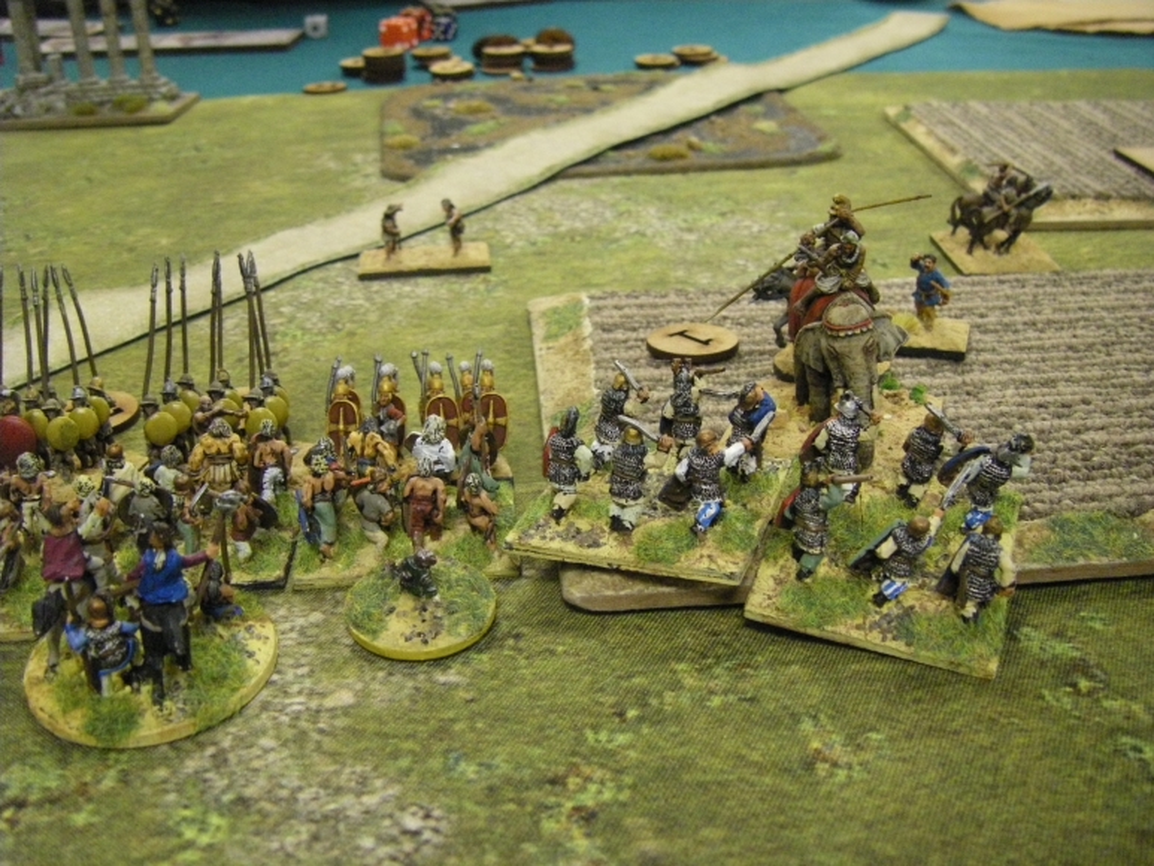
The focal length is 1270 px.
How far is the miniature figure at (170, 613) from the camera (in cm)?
20.0
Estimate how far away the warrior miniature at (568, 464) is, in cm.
22.9
